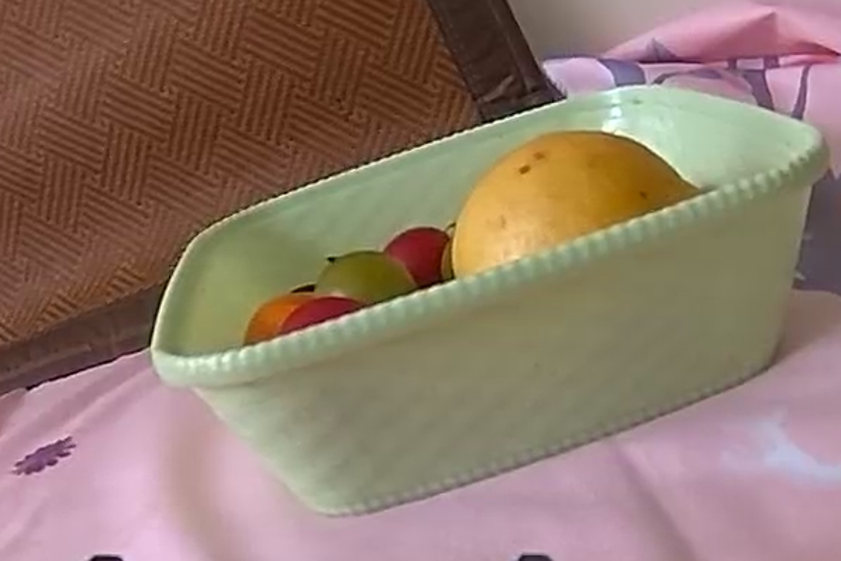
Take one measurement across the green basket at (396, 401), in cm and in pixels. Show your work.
True span ≈ 14.5 cm
Edges: (201, 395), (808, 193)
Span in pixels = √((808 − 201)² + (395 − 193)²) = 640 px
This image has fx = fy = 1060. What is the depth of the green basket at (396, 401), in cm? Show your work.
Distance = focal length × true span / span in pixels = 1060 × 14.5 / 640 = 24.0 cm
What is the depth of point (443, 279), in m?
0.344
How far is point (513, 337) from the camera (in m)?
0.226
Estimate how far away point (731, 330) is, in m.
0.237
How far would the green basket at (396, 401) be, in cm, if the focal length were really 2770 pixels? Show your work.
Distance = focal length × true span / span in pixels = 2770 × 14.5 / 640 = 62.8 cm
